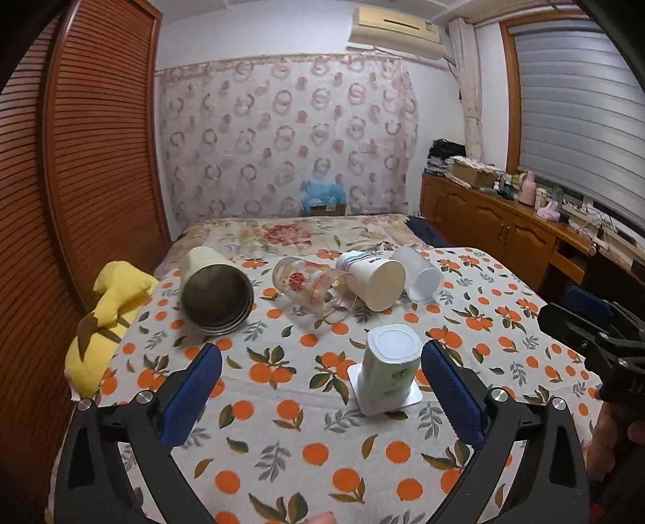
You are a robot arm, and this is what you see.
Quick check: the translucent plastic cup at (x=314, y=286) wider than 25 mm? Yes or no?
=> yes
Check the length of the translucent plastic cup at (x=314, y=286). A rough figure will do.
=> 118 mm
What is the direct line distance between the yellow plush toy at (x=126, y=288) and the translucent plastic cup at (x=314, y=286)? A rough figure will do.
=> 482 mm
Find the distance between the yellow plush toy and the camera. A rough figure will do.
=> 447 mm
